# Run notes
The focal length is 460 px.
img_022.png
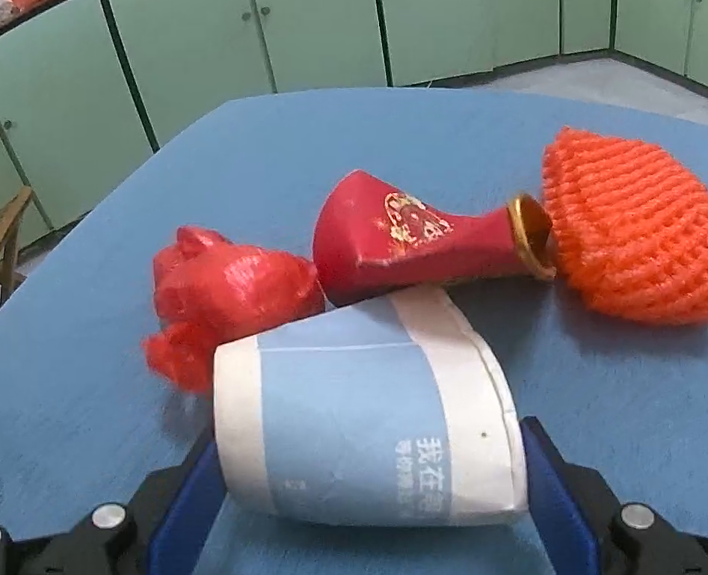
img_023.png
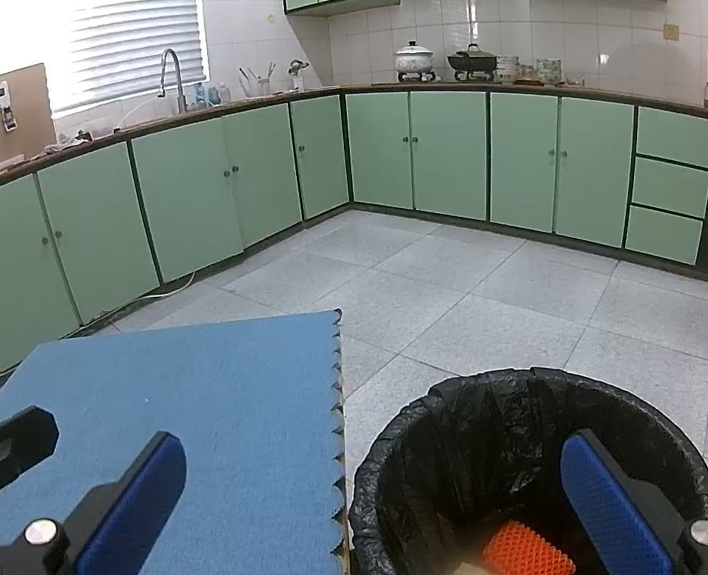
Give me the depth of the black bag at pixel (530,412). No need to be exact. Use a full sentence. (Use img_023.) The estimated depth of the black bag at pixel (530,412) from the camera is 47 cm.
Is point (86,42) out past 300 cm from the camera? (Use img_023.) No
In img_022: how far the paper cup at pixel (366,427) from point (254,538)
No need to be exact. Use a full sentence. distance from the paper cup at pixel (366,427) to point (254,538) is roughly 6 cm
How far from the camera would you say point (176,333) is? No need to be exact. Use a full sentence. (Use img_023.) As far as I can tell, point (176,333) is 68 cm from the camera.
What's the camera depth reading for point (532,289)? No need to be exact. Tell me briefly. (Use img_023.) The camera's distance to point (532,289) comes out to 173 cm.
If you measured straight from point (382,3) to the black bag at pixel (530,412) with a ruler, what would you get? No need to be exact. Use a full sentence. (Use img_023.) The direct distance between point (382,3) and the black bag at pixel (530,412) works out to 286 cm.
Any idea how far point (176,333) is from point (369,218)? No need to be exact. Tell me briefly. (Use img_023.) Straight-line distance, point (176,333) to point (369,218): 207 cm.
